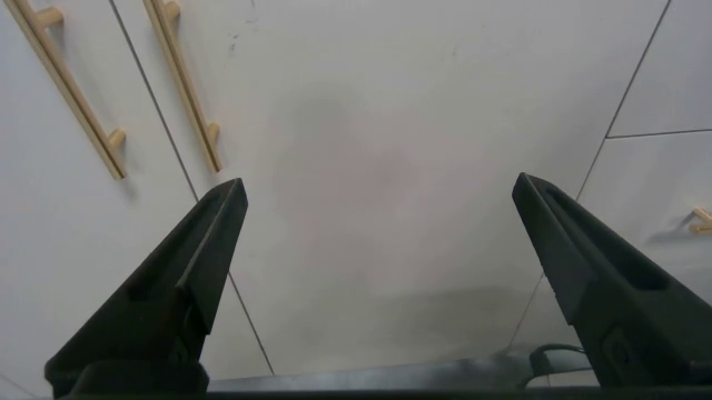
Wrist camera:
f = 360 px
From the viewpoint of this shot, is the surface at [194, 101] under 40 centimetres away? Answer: yes
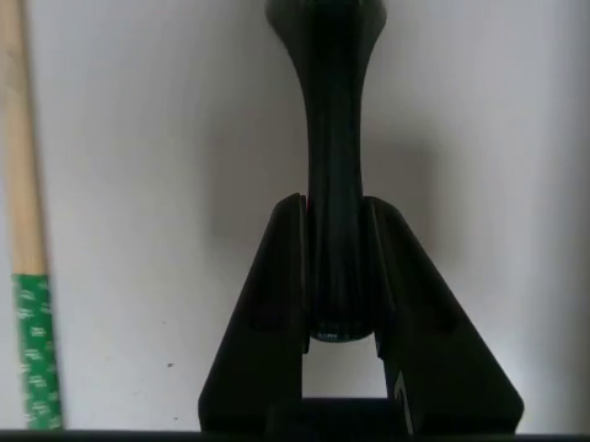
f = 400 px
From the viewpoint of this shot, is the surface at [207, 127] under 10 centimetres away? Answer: no
